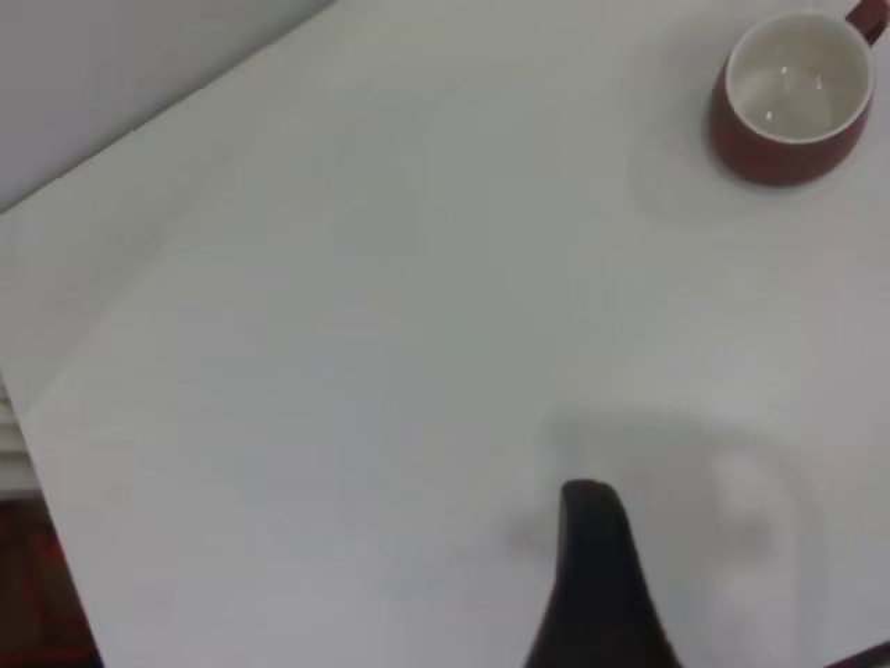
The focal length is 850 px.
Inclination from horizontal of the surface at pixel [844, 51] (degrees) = 77
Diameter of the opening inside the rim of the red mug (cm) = 8
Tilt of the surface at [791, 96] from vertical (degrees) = 81
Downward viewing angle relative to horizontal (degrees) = 74
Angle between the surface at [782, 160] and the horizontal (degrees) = 85
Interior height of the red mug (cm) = 6
